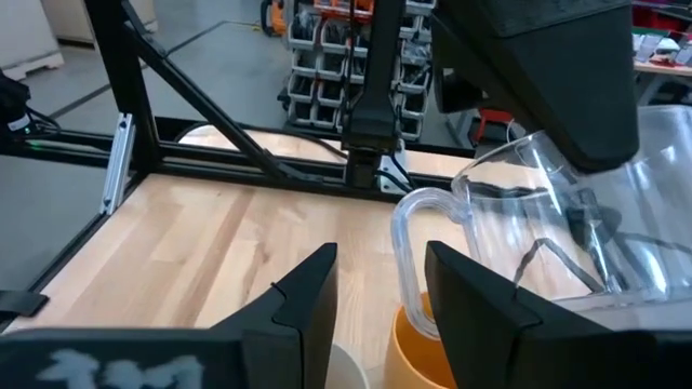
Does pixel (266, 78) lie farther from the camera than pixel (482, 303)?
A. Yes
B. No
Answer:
A.
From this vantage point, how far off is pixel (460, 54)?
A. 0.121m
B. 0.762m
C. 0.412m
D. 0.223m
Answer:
A.
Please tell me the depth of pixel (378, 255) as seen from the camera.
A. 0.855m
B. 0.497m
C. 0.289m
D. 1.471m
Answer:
B.
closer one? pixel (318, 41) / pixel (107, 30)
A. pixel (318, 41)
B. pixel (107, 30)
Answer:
B.
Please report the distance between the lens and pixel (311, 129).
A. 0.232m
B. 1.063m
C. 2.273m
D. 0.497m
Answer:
C.
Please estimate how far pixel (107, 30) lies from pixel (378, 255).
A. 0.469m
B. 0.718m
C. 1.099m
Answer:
A.
